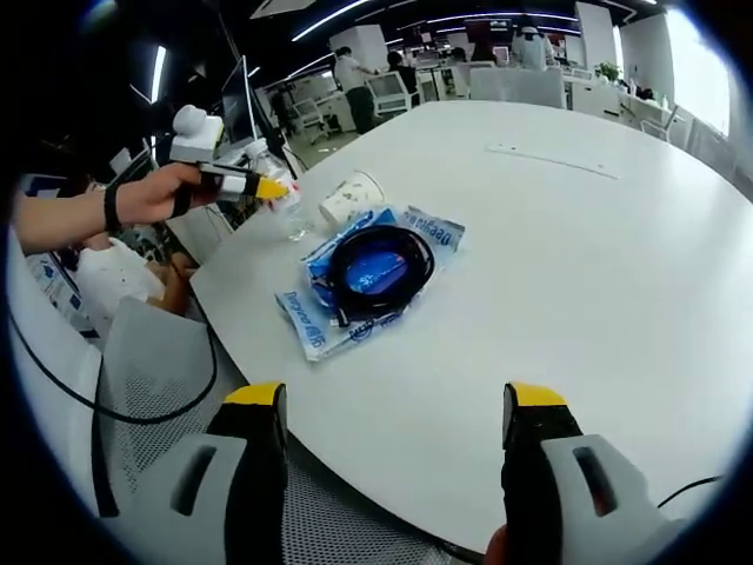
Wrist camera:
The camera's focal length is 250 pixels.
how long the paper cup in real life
3.5 in.
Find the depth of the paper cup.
13.3 in.
